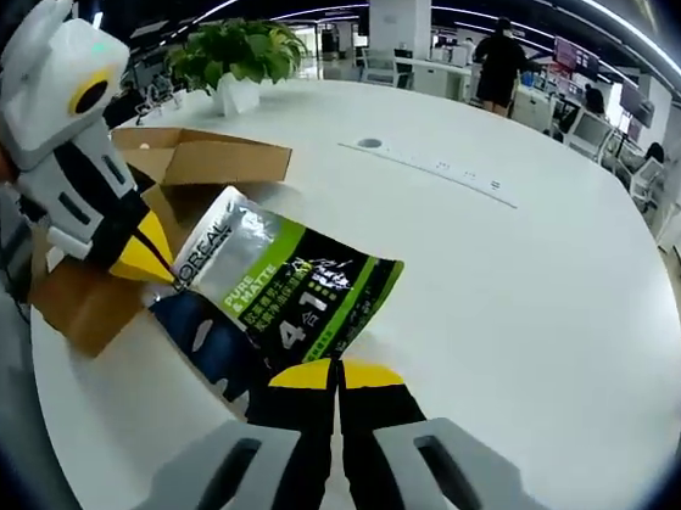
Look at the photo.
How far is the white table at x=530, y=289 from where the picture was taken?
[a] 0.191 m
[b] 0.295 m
a
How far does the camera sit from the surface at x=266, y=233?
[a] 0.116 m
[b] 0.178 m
b
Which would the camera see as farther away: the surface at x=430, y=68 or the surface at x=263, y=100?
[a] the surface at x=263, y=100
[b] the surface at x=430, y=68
b
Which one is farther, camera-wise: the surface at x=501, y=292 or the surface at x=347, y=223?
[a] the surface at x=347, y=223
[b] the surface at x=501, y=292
a
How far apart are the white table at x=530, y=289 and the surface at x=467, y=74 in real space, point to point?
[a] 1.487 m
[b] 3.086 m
b
